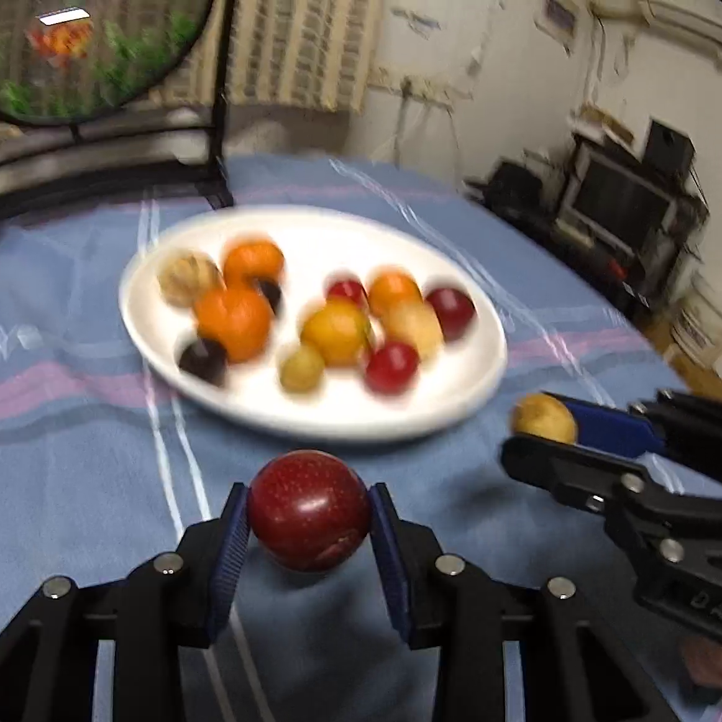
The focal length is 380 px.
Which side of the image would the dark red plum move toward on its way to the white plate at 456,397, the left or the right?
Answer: right
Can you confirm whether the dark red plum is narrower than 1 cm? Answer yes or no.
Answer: no
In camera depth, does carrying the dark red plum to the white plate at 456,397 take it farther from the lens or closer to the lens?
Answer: farther
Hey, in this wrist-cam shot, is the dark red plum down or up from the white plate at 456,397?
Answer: down
